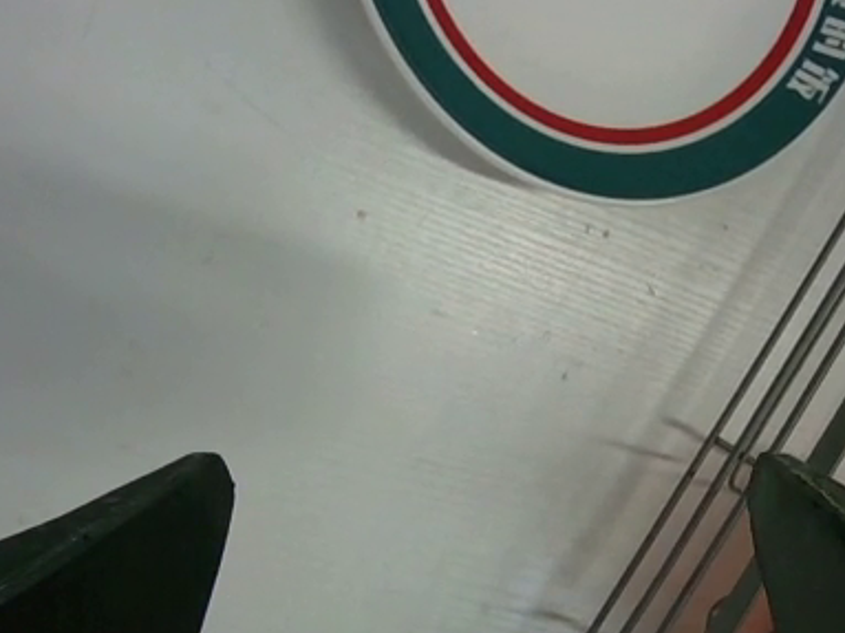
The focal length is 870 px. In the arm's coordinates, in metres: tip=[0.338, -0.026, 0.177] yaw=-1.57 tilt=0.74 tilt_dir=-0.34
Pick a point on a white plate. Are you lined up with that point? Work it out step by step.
White plate: pixel (632, 14)
Going straight down, the gripper lands at: (359, 334)
Offset right in the image ~ 0.098 m
Offset up in the image ~ 0.113 m
Image right, in the arm's axes = (cos(yaw), sin(yaw)) = (cos(-1.57), sin(-1.57)) = (0.001, -1.000)
Image up, in the arm's axes = (-sin(yaw), cos(yaw)) = (1.000, 0.001)
Move = offset right * image right + offset up * image up = 0.098 * (0.001, -1.000) + 0.113 * (1.000, 0.001) = (0.113, -0.098) m
Target = tip + move = (0.338, -0.026) + (0.113, -0.098) = (0.451, -0.124) m
Distance to move = sqrt(0.113**2 + (-0.098)**2) = 0.150 m
Lined up (within 0.02 m)? 0.150 >= 0.02, so no
